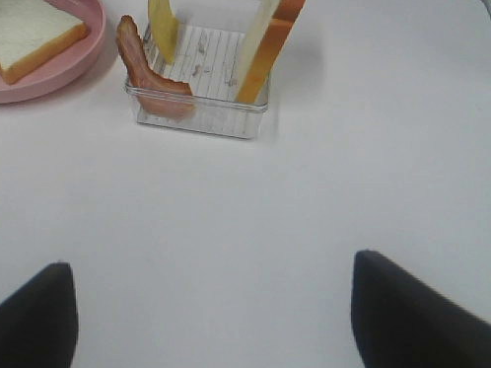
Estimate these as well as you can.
The gripper needs to line up with the bacon strip; what side-to-side move does that take (centimeters)?
Left by 5.2 cm

distance from camera to the bacon strip (centimeters)?
45.3 cm

